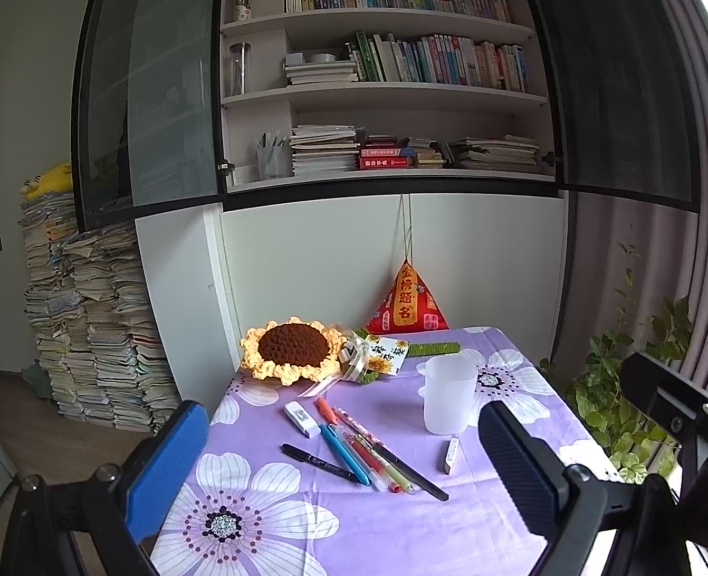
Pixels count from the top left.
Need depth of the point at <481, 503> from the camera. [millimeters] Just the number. 283
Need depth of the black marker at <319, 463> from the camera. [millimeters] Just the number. 363
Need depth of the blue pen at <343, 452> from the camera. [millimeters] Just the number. 373
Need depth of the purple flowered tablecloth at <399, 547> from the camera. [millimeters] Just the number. 245
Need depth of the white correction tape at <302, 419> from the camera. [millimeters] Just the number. 438
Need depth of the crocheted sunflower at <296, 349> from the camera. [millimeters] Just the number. 545
